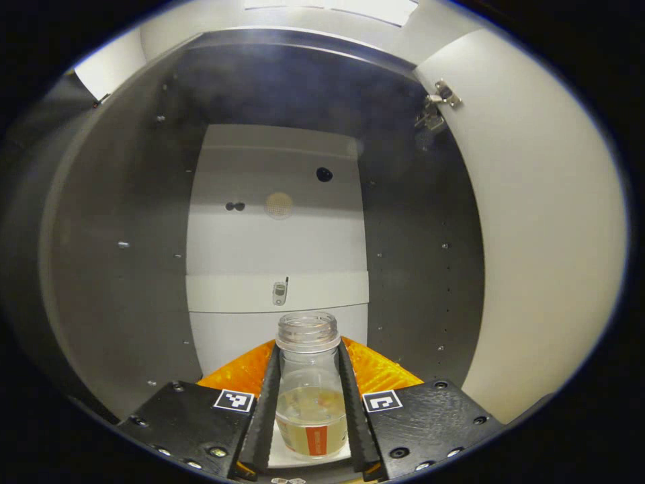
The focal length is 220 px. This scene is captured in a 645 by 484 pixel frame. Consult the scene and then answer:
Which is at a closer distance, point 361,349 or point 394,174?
point 361,349

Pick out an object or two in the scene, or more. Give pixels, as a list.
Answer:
- cabinet [109, 269]

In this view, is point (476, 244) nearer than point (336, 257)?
Yes

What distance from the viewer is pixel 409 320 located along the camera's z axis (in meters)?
0.294

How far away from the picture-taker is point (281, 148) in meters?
0.402

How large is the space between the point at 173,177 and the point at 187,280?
19.5cm

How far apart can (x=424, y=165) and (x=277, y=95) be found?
0.275 metres

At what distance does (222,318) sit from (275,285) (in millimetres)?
119

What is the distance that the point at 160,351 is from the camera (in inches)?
6.62

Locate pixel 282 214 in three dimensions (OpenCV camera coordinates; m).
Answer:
(-0.073, -0.058, 0.385)

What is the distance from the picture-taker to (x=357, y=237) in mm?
428

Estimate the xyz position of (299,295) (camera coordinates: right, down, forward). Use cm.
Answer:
(-4.1, 10.9, 37.4)

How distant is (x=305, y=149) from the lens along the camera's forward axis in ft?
1.374

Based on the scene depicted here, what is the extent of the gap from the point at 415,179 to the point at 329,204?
184mm

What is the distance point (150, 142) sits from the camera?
0.145 m

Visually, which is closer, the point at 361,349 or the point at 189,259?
the point at 361,349

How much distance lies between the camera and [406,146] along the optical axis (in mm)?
291

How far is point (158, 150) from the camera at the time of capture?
17.1cm
